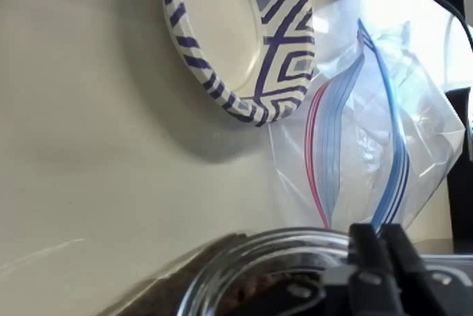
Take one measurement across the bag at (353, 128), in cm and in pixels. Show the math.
True size ≈ 12.2 cm
Opposite edges: (308, 93), (434, 190)
Size in pixels = √((434 - 308)² + (190 - 93)²) = 159 px
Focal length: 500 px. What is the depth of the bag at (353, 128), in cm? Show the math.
Depth = focal length × true size / size in pixels = 500 × 12.2 / 159 = 38.4 cm
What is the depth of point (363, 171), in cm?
35.8
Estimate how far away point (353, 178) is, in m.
0.356
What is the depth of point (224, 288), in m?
0.170
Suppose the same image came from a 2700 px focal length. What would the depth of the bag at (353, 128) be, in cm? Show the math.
Depth = focal length × true size / size in pixels = 2700 × 12.2 / 159 = 207.2 cm
